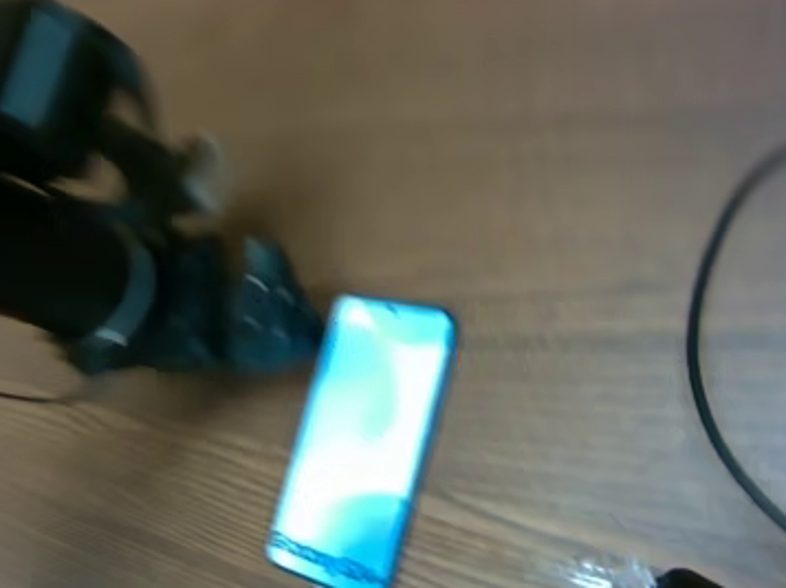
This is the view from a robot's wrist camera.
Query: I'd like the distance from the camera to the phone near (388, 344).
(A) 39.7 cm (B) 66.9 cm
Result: A
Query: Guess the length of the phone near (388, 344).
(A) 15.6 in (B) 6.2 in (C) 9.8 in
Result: B
